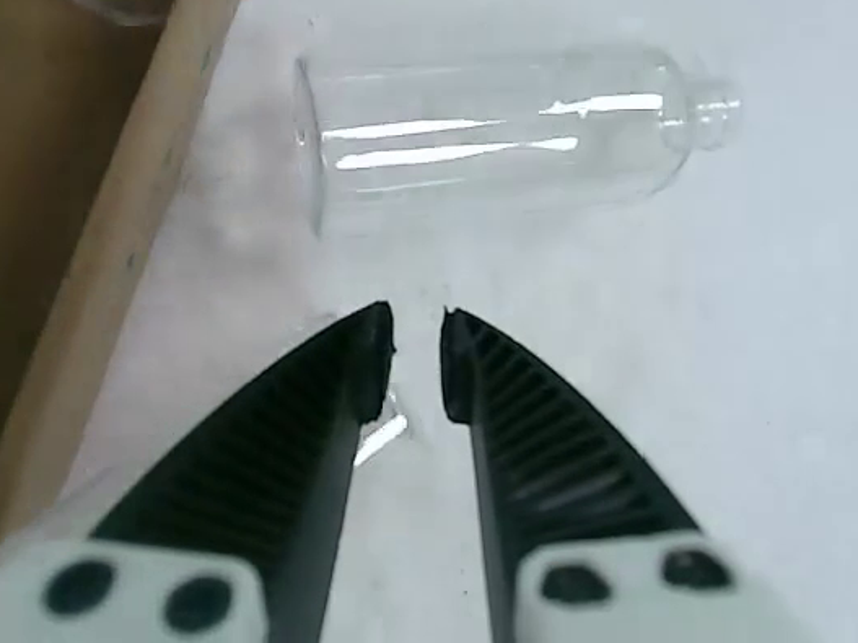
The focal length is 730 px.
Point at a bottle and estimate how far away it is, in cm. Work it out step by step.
Location: (437, 142)
Endpoints: (514, 58), (521, 211)
Size in the image = √((521 − 514)² + (211 − 58)²) = 153 px
True size ≈ 4.9 cm
Distance from the camera = focal length × true size ÷ size in the image = 730 × 4.9 ÷ 153 = 23.4 cm
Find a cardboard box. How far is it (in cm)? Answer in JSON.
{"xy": [56, 114], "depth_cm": 18.4}
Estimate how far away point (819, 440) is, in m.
0.246
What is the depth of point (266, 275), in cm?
19.5
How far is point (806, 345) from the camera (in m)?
0.252
